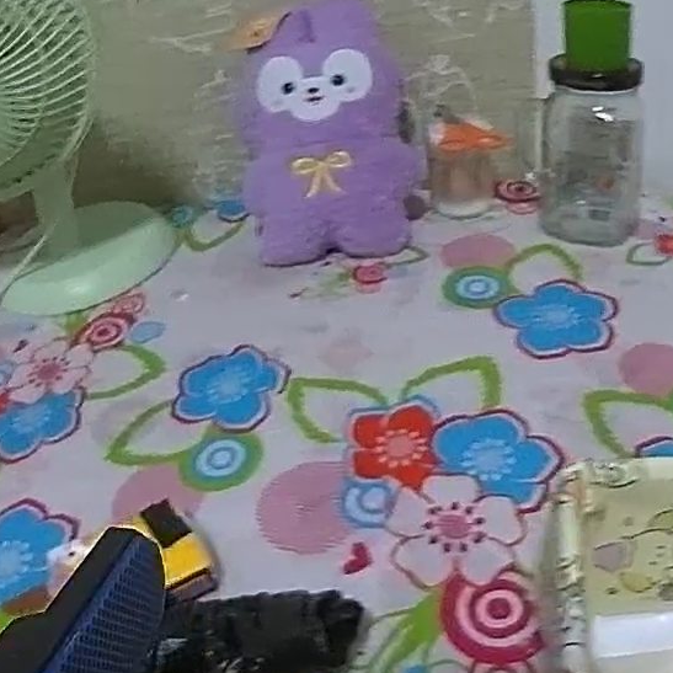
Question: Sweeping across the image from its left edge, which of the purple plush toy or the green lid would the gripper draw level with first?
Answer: the purple plush toy

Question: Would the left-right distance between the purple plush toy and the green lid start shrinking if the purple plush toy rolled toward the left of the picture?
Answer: no

